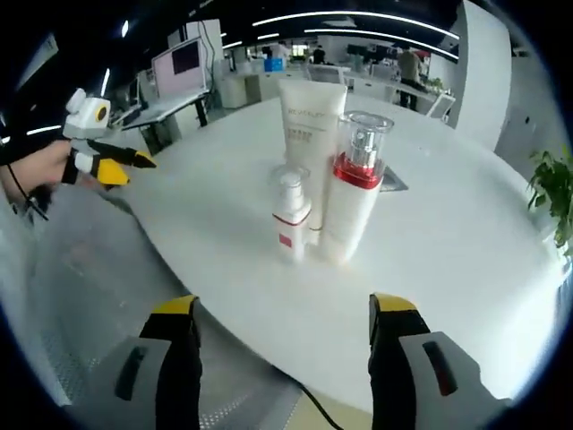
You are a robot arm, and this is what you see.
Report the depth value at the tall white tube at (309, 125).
I'd estimate 5.5in.
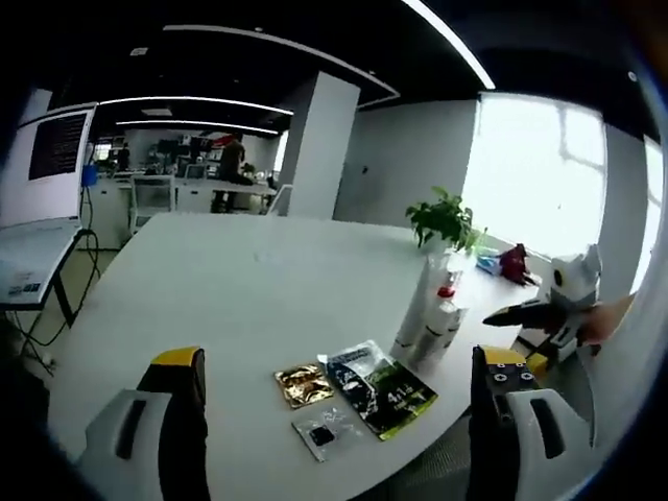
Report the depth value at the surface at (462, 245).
I'd estimate 39.6in.
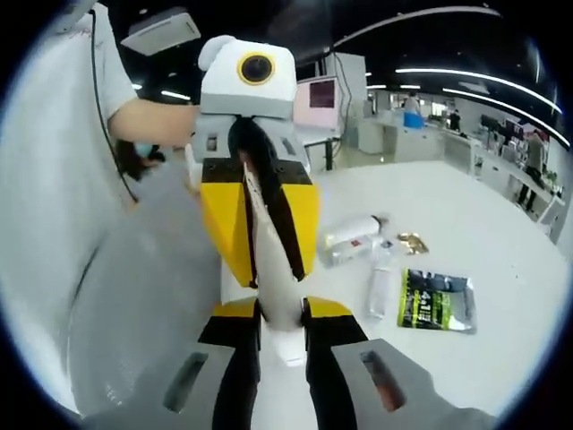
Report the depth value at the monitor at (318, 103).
I'd estimate 26.7in.
